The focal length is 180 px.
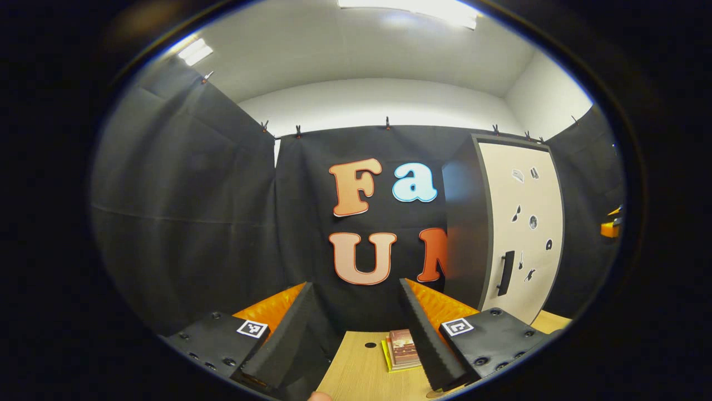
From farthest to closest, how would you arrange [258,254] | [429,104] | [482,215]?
1. [429,104]
2. [258,254]
3. [482,215]

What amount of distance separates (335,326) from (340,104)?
1.900 meters

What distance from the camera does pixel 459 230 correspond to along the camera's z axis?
0.569 m

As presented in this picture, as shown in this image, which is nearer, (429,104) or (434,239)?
(434,239)

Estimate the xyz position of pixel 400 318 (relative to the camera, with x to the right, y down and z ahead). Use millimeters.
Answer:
(254, 736, 769)

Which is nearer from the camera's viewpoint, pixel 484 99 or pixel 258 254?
pixel 258 254

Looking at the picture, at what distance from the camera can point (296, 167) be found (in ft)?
3.219

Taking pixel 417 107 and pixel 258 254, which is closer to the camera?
pixel 258 254

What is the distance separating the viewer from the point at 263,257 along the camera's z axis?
739 millimetres

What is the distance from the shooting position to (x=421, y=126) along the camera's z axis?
1.003 meters

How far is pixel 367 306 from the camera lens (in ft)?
2.675

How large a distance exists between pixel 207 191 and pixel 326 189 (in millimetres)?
604

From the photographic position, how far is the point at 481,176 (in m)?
0.392

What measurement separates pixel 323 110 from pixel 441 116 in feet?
3.398

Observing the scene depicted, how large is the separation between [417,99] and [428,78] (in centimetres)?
61.9

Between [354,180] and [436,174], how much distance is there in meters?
0.461

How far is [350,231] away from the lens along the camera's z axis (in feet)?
2.921

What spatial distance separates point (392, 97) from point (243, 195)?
1.475 meters

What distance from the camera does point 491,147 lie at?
38.1 centimetres

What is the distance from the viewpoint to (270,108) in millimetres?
1501

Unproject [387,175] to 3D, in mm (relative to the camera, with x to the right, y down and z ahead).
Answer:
(176, -166, 935)

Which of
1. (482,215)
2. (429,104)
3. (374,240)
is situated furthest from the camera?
(429,104)

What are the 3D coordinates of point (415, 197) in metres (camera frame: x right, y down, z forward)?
(0.313, -0.026, 0.882)
